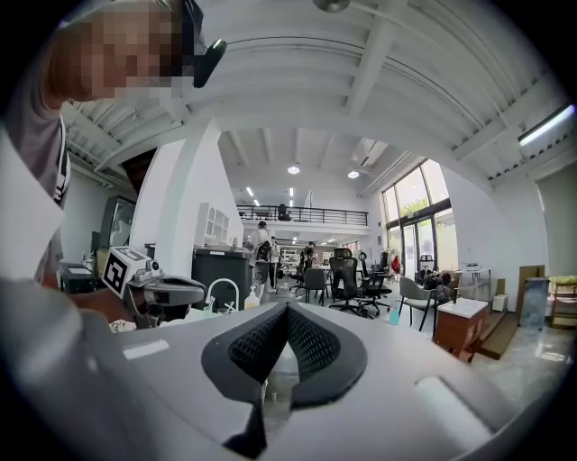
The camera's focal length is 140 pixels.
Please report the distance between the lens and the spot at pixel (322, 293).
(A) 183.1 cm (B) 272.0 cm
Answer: B
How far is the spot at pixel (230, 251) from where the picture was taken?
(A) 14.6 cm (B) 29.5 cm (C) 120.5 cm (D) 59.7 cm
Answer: C
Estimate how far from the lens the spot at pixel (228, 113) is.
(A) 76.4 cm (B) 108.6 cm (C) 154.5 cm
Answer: B
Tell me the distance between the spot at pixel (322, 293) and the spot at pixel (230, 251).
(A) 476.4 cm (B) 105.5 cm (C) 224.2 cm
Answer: C
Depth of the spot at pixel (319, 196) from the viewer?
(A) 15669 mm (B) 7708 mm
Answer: B
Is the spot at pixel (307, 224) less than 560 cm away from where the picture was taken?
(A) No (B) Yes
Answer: A
